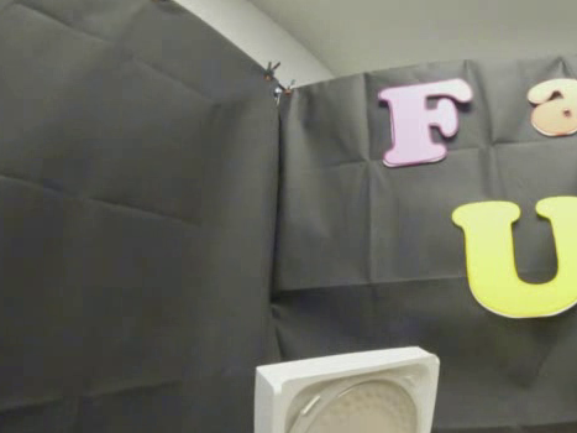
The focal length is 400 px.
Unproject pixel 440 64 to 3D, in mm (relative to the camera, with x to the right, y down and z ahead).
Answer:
(498, -636, 1241)

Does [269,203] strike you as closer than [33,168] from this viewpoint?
No

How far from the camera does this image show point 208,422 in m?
0.80

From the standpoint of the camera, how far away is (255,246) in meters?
1.16

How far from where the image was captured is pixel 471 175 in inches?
39.08

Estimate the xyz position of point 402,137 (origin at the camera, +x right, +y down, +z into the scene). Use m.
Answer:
(0.340, -0.287, 1.173)

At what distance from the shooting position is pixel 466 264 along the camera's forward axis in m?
0.89

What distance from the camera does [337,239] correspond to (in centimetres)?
111.5

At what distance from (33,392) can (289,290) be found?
2.505 feet

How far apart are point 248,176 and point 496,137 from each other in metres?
0.74

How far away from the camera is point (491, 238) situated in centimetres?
87.9

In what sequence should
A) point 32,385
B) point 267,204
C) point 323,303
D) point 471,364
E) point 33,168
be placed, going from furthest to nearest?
point 267,204 → point 323,303 → point 471,364 → point 33,168 → point 32,385

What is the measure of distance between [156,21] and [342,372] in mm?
1144

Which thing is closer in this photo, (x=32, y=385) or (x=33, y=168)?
(x=32, y=385)

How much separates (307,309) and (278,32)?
2.56 m

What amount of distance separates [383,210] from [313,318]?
0.39 m

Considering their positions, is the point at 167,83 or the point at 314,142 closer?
the point at 167,83

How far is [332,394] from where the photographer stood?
35.9 centimetres

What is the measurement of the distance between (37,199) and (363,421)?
0.68 metres

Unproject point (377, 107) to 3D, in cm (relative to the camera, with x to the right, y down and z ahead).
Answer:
(28.3, -43.1, 127.7)

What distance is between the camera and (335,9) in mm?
2542

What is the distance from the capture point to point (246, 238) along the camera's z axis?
1.14 meters

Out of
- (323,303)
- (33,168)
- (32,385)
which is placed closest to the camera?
(32,385)
